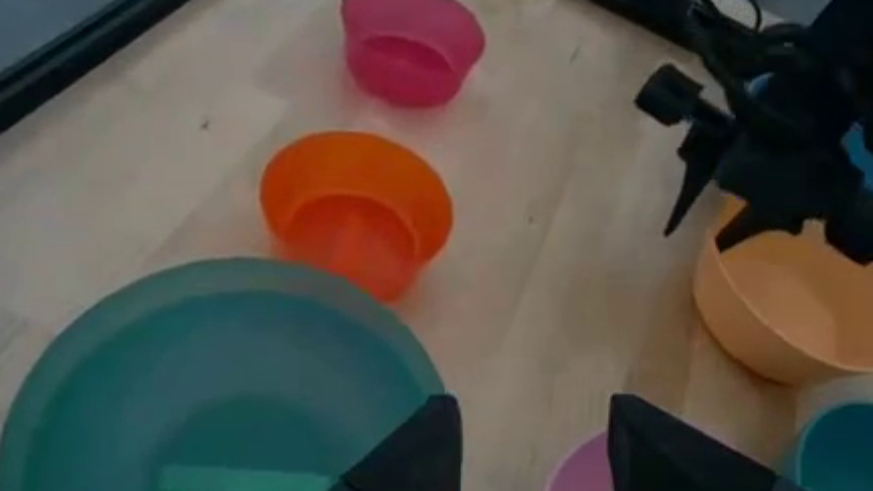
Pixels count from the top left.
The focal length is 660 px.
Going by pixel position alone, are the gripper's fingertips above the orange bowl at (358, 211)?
no
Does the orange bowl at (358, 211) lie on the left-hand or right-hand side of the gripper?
left
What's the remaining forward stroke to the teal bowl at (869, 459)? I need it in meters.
0.269 meters
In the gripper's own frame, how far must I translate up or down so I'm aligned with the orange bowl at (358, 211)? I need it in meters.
down 0.037 meters
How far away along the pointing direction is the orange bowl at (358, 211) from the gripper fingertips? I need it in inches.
13.8 inches
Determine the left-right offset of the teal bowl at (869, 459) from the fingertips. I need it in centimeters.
right 24.3 centimeters
